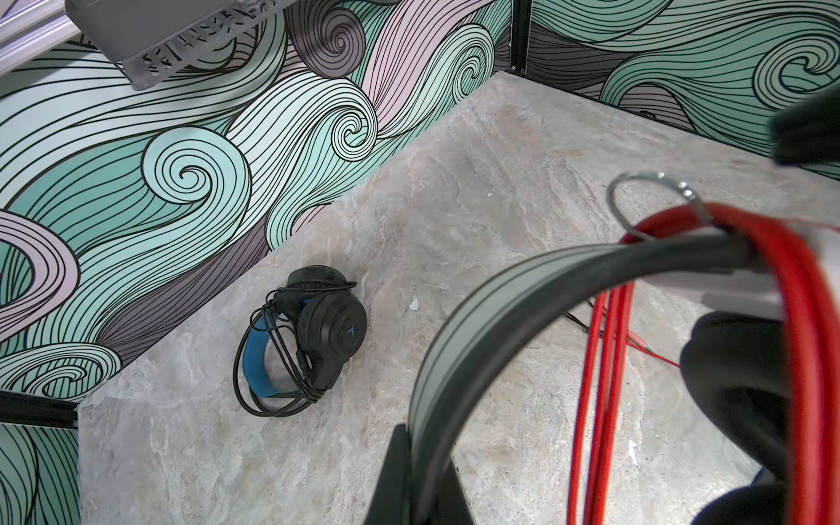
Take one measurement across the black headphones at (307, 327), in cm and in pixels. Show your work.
Real size: about 24.6 cm
Edges: (250, 412), (343, 275)
Size in pixels = sqrt((343 - 250)^2 + (412 - 275)^2) = 166 px
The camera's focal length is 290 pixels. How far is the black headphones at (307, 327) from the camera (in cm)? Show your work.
Depth = focal length * real size / size in pixels = 290 * 24.6 / 166 = 43.0 cm
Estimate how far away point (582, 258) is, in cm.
7.0
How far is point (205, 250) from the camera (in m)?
0.558
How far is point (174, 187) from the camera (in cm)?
47.7
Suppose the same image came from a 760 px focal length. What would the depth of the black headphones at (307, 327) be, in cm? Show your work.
Depth = focal length * real size / size in pixels = 760 * 24.6 / 166 = 112.6 cm
